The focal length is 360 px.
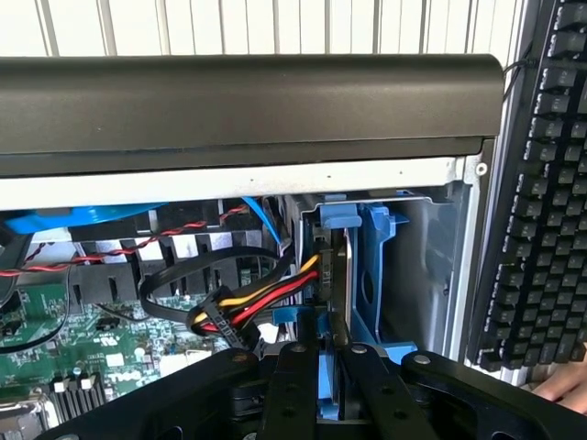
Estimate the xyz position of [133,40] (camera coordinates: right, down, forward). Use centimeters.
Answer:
(-11.9, -13.7, 26.6)

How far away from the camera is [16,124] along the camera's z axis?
0.116 meters

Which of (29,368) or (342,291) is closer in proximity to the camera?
(342,291)

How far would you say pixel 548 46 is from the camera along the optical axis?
285 millimetres

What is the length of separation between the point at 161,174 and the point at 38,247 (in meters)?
0.142

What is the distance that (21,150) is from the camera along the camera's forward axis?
0.386 ft

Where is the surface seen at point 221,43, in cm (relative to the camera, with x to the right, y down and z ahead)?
(-5.5, -13.9, 27.6)

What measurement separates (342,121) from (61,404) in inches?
13.66

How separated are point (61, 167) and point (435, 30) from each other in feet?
0.964

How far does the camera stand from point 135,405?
8.0cm

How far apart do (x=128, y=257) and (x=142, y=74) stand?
0.122m

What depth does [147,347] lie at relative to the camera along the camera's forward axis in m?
0.315

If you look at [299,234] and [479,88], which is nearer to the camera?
[479,88]

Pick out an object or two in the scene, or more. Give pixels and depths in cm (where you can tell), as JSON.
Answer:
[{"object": "empty blue caddy", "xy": [376, 276], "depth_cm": 19.6}, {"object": "keyboard", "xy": [541, 183], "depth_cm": 30.5}, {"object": "disk", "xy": [329, 386]}]

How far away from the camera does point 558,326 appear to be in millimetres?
362

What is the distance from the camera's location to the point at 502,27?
29.8cm

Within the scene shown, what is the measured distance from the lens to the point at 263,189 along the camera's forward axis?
13.3 cm

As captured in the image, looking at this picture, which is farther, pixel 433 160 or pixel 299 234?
pixel 299 234
